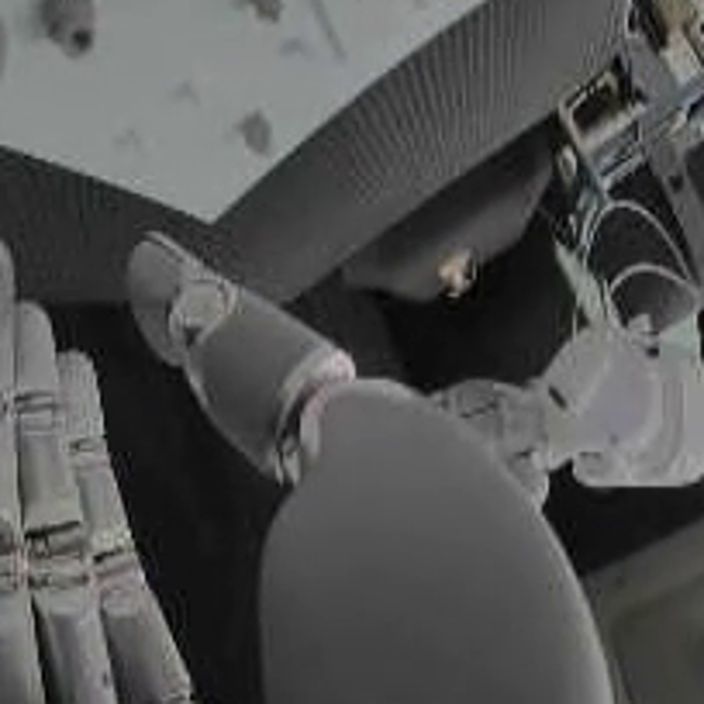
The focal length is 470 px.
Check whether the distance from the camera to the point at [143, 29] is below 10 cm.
No
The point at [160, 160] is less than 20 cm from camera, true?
No
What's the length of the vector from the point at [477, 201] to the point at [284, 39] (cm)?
Approximately 120.4 cm
